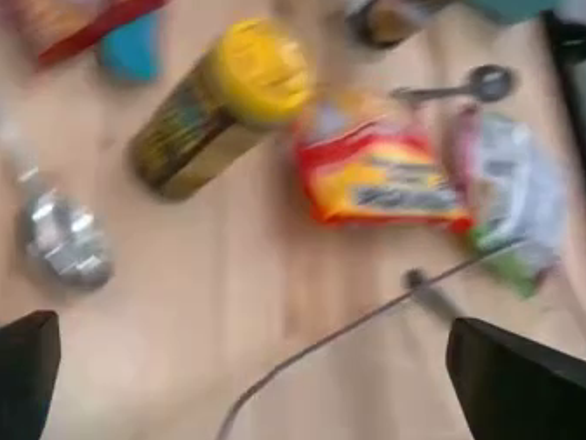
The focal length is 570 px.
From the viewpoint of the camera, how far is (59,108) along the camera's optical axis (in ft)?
0.986

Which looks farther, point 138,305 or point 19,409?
point 138,305

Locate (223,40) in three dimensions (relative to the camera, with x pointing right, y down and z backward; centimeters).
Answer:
(-3.1, -7.7, -24.6)

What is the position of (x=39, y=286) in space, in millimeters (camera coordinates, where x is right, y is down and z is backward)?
(-123, 32, -259)

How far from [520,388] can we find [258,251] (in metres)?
0.268

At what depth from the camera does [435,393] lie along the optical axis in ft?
1.324

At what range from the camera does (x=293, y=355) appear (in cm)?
34.0

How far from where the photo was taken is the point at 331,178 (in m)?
0.365

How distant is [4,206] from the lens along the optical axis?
262 mm

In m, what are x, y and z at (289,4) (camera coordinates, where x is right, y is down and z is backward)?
(-0.005, -0.171, -0.461)

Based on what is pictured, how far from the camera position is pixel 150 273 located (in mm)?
300

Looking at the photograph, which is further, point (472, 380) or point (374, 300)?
point (374, 300)

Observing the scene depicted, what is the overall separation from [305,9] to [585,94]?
0.398m

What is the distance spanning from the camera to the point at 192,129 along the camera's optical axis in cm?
27.1

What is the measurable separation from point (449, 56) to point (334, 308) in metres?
0.325

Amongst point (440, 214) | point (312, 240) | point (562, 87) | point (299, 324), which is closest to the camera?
point (299, 324)

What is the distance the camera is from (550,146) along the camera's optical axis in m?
0.644

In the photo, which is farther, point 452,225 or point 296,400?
point 452,225

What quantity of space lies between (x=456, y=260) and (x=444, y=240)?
0.059 feet

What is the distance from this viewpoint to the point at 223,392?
30.2 centimetres

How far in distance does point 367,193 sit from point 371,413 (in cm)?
13.7

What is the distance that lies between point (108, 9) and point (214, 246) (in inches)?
5.84

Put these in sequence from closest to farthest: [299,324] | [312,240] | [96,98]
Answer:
1. [96,98]
2. [299,324]
3. [312,240]
